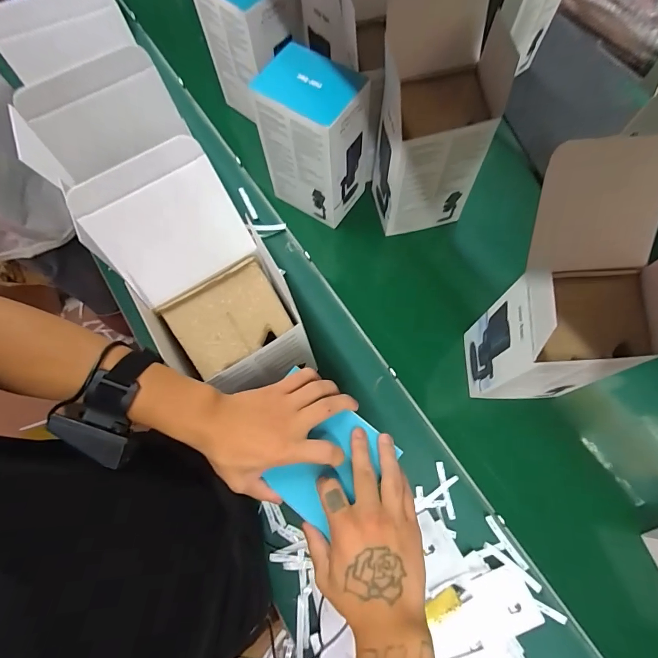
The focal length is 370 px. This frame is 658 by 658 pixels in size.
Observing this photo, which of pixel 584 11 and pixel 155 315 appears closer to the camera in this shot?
pixel 155 315

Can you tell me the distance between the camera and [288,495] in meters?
0.36

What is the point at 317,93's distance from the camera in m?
0.57

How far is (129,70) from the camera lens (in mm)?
411

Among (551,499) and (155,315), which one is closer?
(155,315)

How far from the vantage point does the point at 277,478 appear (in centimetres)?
36.0

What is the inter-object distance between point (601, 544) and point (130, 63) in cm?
94.0

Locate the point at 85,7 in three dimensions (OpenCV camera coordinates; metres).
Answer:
(-0.283, -0.372, 0.461)

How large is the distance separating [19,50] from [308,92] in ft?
1.15

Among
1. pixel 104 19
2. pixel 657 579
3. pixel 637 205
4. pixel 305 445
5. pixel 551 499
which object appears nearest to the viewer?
pixel 305 445

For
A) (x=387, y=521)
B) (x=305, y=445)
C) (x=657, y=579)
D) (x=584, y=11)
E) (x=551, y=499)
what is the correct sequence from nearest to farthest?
(x=387, y=521) < (x=305, y=445) < (x=657, y=579) < (x=551, y=499) < (x=584, y=11)

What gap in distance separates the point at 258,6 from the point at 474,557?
0.94 m

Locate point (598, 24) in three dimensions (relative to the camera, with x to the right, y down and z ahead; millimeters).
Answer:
(825, -923, 1166)

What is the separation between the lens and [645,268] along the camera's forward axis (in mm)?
440

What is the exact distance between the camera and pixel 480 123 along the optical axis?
53.6 cm

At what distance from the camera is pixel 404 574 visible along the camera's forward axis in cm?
28.3

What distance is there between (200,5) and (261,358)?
27.43 inches

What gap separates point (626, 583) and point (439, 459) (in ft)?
1.24

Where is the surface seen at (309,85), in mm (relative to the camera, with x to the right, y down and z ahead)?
(-29, -360, 575)

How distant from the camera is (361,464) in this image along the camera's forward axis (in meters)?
0.34

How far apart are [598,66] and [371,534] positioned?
1.08m

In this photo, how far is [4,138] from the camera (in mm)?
651

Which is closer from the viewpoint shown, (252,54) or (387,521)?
(387,521)
